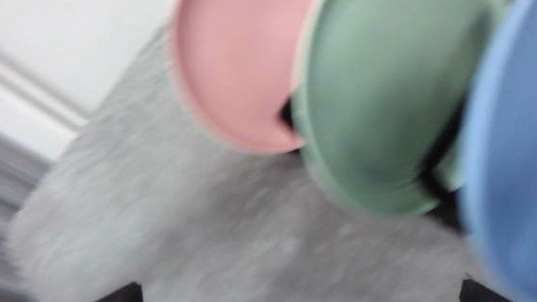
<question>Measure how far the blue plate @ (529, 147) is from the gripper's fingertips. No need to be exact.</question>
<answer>18 cm.</answer>
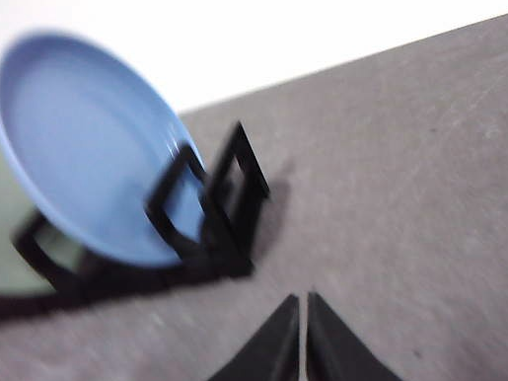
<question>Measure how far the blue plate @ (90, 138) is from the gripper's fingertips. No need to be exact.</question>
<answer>30 cm.</answer>
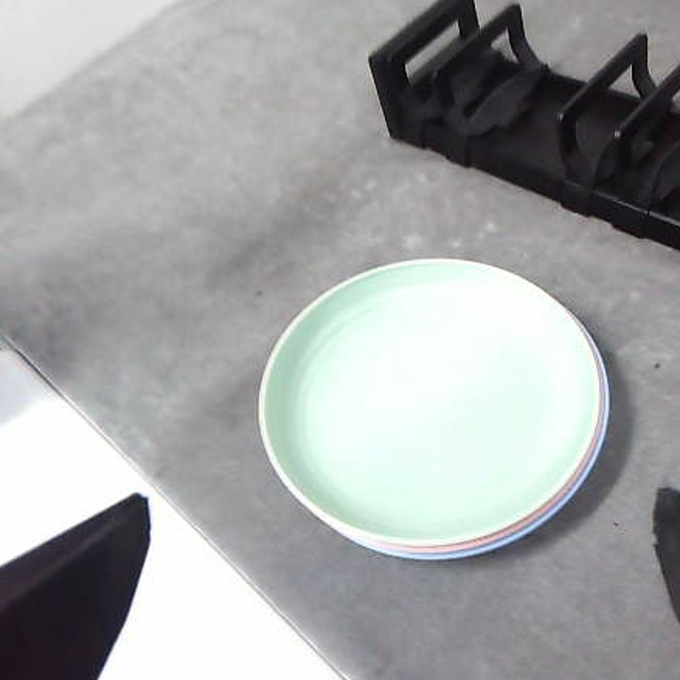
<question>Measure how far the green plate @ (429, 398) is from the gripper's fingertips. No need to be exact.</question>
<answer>32 cm.</answer>
